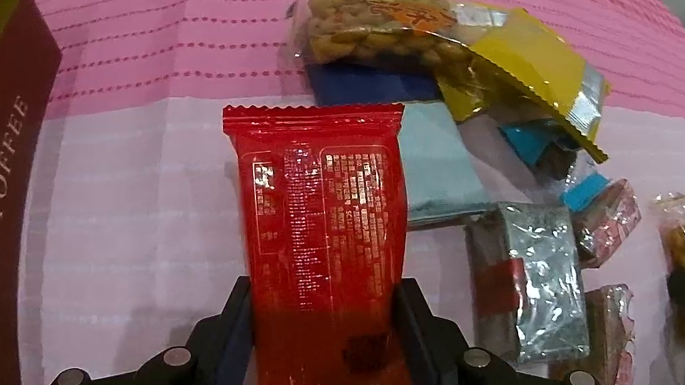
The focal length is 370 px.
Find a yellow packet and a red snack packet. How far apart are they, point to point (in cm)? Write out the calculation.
Yellow packet: pixel (522, 66), depth ≈ 12.3 cm
Red snack packet: pixel (324, 215), depth ≈ 10.4 cm
Gap in the image plane ≈ 9.5 cm
Depth gap = 12.3 − 10.4 = 1.9 cm
Distance = √(gap in the image plane² + depth gap²) = √(9.5² + 1.9²) = 9.7 cm
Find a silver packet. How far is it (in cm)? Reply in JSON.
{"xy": [538, 270], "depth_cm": 11.1}
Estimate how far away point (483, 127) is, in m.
0.17
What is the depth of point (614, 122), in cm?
18.4
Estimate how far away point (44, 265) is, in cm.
11.9
